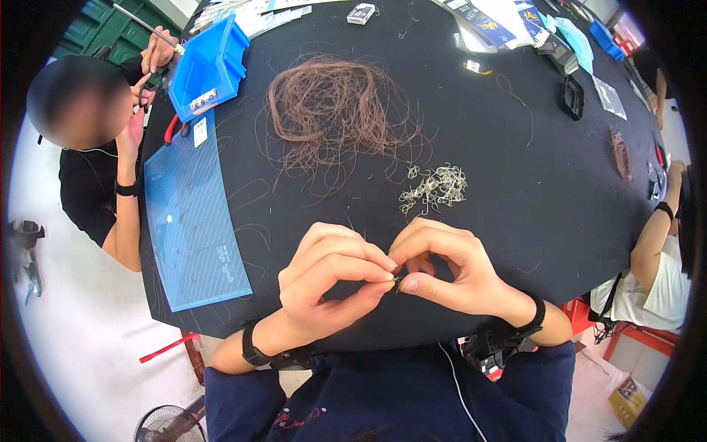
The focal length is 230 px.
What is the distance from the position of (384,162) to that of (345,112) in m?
0.086

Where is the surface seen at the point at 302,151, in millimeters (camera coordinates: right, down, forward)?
(-66, -92, 276)

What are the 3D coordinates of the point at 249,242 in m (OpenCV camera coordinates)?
(-0.142, 0.028, 0.284)

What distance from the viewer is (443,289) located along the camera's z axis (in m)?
0.155

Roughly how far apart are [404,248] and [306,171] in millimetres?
168

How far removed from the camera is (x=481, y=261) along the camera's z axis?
0.494ft

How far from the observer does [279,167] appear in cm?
28.0

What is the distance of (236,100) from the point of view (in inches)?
11.50

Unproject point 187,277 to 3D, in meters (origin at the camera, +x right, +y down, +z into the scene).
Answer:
(-0.278, 0.094, 0.296)

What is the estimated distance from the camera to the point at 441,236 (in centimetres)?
15.7

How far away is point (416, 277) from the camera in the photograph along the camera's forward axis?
0.156m

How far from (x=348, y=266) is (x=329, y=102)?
23.2 centimetres

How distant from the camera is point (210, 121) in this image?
298 mm

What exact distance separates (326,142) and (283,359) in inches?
11.19

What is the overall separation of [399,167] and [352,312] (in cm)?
18.0

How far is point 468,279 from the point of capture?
0.156m

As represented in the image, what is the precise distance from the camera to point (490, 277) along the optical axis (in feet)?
0.512
